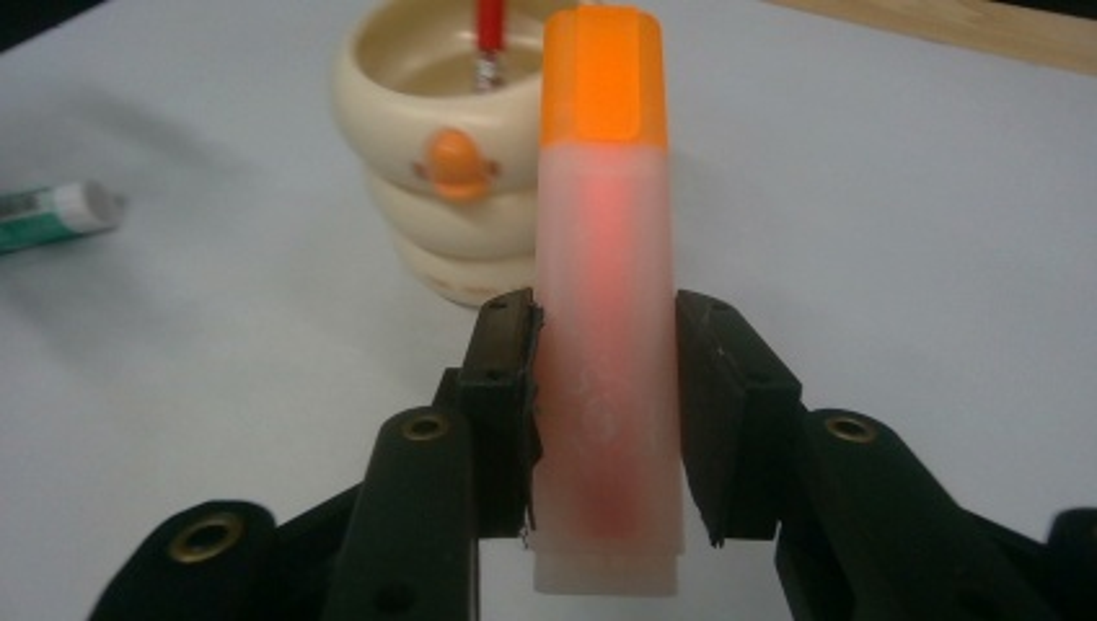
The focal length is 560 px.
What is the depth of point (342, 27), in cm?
38.5
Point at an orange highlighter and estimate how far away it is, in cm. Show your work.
Position in the image: (606, 472)
Edges: (539, 300), (671, 300)
Apparent size = 671 - 539 = 132 px
Actual size ≈ 2.0 cm
Distance = focal length × actual size / apparent size = 560 × 2.0 / 132 = 8.5 cm
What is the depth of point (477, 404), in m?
0.073
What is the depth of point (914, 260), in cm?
23.6
